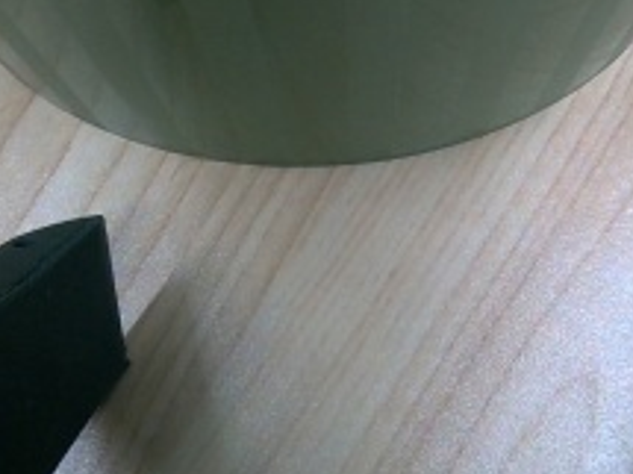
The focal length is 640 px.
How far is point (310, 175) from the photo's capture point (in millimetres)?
109

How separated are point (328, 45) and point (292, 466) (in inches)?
2.25

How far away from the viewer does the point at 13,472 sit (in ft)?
0.227

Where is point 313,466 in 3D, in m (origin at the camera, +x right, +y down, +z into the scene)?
(0.000, 0.032, 0.090)

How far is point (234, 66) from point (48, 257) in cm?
3.2

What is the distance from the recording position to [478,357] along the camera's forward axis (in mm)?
94

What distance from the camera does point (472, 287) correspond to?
0.323 feet

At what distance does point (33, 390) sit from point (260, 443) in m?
0.033

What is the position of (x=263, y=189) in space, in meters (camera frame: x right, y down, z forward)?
(-0.009, -0.008, 0.109)

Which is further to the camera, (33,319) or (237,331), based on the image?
(237,331)

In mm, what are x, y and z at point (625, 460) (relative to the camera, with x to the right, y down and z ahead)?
(43, 32, 86)

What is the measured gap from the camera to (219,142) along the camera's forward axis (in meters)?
0.105

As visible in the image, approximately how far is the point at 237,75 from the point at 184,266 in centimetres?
3.4

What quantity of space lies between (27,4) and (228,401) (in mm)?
59

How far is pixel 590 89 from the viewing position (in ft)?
0.367

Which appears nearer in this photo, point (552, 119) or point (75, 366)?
point (75, 366)

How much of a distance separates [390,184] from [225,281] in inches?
1.24

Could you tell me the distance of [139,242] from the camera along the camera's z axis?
0.351 feet

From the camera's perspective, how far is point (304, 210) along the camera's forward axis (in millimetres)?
107

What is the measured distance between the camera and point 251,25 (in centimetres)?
7.5

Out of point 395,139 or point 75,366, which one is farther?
point 395,139
